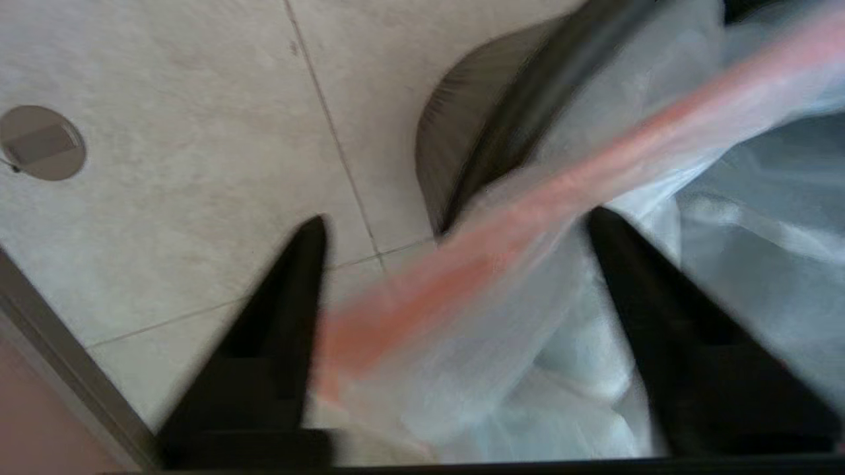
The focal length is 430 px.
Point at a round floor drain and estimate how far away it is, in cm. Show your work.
Position in the image: (41, 141)
Edge pixels: (43, 107), (43, 180)
Span in the image = 180 − 107 = 73 px
Physical span ≈ 6.0 cm
Distance = focal length × physical span ÷ span in the image = 430 × 6.0 ÷ 73 = 35.3 cm
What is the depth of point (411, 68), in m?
0.358
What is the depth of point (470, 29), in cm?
35.1
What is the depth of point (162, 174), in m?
0.369
